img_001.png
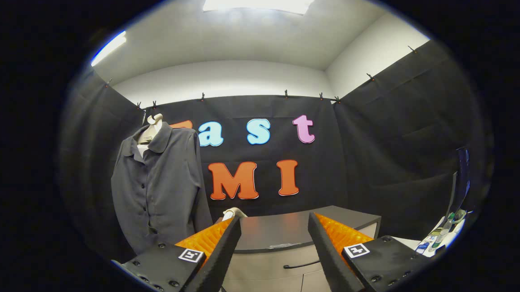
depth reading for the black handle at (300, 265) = 0.26 m.
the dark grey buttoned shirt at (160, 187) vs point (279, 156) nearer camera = The dark grey buttoned shirt at (160, 187).
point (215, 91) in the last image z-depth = 1.90 m.
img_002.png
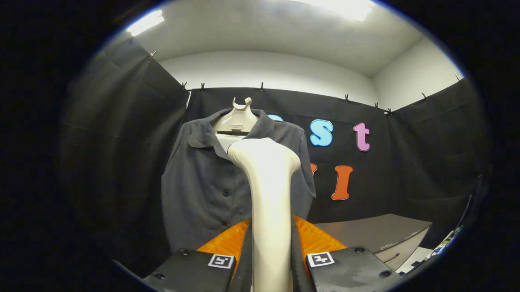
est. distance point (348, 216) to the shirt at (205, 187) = 1.22 m.
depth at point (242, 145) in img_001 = 1.25 m.
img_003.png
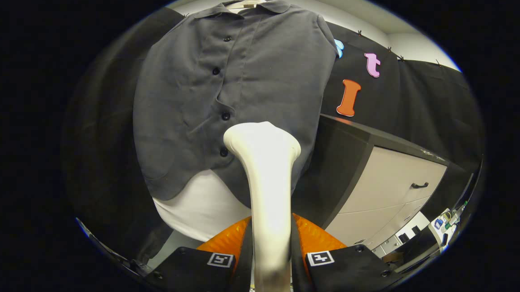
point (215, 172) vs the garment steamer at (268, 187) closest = The garment steamer at (268, 187).
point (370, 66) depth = 0.80 m.
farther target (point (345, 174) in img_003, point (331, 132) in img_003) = Point (331, 132) in img_003.
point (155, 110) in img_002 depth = 0.88 m.
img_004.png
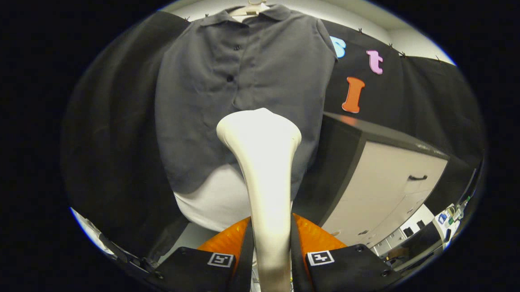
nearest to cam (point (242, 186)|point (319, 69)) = Point (319, 69).
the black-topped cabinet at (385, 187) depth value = 0.25 m.
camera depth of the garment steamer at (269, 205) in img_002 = 0.11 m.
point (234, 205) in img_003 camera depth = 0.31 m.
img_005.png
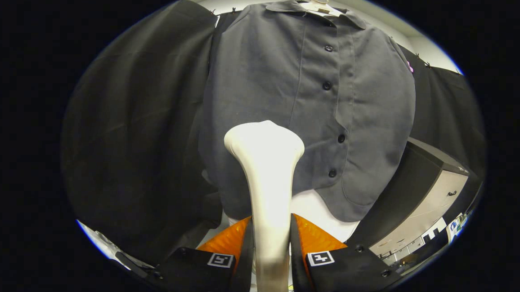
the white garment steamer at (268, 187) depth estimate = 0.13 m.
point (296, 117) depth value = 0.26 m.
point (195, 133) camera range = 0.93 m.
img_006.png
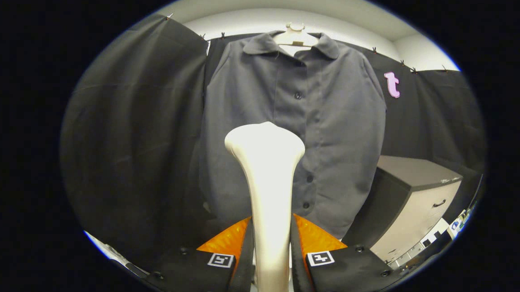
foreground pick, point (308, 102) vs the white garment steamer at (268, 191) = The white garment steamer at (268, 191).
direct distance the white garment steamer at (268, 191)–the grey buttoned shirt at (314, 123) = 0.24 m.
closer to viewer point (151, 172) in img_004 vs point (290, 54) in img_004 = Point (290, 54) in img_004.
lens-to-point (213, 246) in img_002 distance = 0.08 m.
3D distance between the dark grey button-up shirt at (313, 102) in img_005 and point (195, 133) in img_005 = 0.87 m.
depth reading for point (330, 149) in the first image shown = 1.30 m.
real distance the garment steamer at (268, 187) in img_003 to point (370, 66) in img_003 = 1.42 m.
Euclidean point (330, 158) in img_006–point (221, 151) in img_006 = 0.25 m.
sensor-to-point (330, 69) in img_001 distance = 2.16 m.
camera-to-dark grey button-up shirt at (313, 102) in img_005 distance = 0.24 m.
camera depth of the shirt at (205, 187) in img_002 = 0.39 m.
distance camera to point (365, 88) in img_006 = 0.28 m.
